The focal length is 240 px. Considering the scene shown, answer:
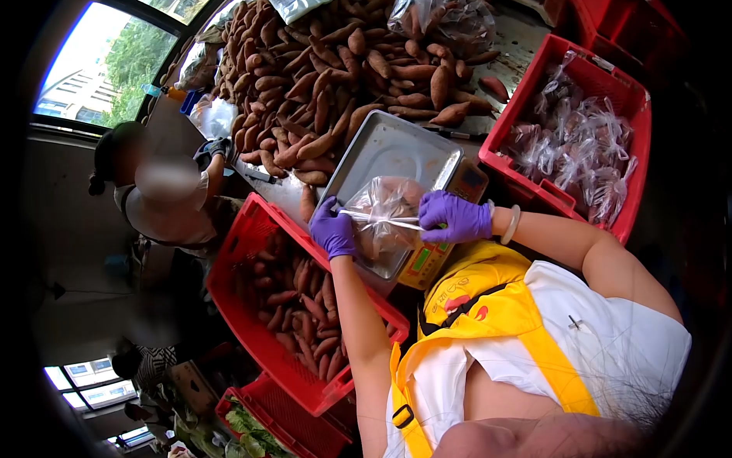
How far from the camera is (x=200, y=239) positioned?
0.769 metres

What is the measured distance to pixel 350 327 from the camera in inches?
15.82

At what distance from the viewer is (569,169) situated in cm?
42.1

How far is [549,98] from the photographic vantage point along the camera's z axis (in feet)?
1.705

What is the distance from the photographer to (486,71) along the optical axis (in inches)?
21.20

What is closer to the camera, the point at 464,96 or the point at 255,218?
the point at 464,96

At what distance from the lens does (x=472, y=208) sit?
0.362 meters

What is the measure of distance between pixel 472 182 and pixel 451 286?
257 mm

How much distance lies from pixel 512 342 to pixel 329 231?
37.9cm

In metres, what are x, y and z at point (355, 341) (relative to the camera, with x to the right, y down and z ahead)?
(-0.021, 0.199, 0.389)

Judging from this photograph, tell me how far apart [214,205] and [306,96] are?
0.607 meters

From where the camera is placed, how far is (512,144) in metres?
0.513

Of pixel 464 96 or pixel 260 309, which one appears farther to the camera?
pixel 260 309

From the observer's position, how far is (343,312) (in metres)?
0.421

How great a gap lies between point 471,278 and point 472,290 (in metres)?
0.027

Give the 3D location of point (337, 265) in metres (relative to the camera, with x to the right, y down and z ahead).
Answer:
(-0.056, 0.072, 0.458)

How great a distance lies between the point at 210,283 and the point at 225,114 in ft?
2.280

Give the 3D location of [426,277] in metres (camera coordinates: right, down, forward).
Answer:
(0.146, 0.117, 0.555)

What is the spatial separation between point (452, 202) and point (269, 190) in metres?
0.644

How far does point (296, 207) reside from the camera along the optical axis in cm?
72.6
